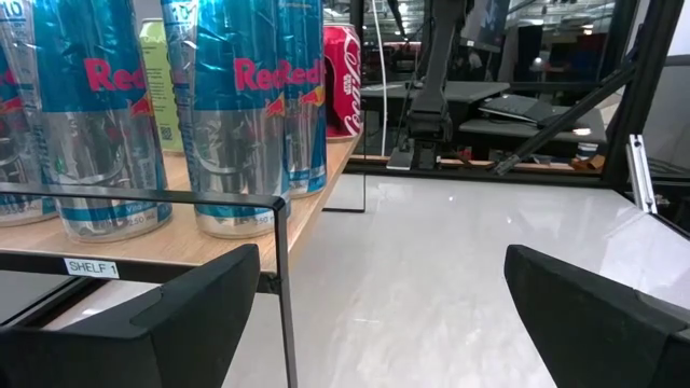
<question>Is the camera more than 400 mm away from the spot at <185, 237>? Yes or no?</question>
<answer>No</answer>
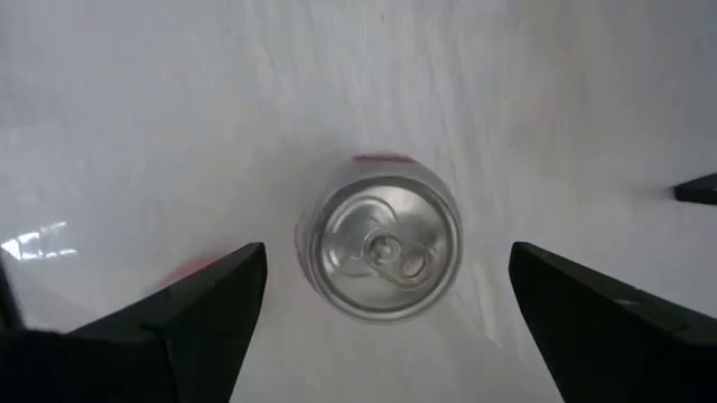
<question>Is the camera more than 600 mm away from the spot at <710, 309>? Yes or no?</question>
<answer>No</answer>
